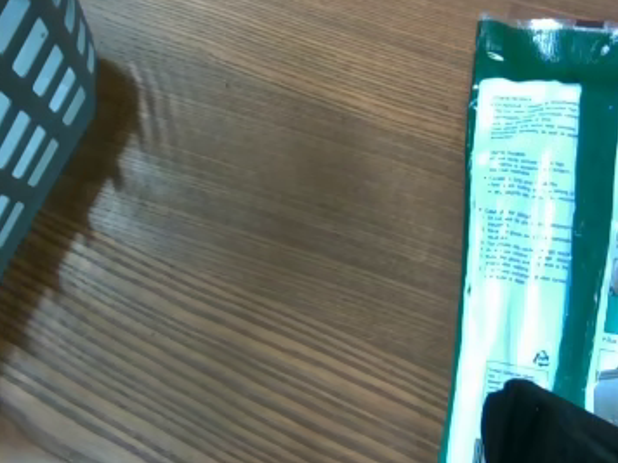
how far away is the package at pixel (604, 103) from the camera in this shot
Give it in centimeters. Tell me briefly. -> Somewhere near 30.2 centimetres.
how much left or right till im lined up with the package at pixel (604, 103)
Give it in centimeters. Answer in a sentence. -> I'd say 20.5 centimetres right.
